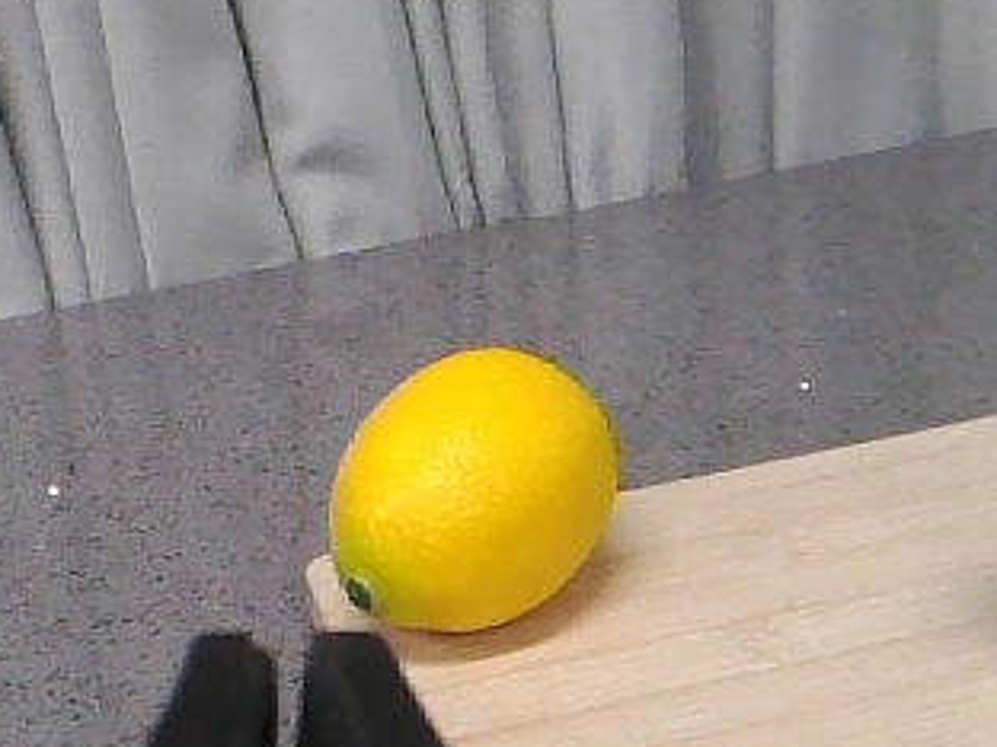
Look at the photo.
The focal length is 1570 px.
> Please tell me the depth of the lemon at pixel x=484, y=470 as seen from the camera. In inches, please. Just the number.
15.1
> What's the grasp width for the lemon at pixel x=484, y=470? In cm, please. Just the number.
8.2
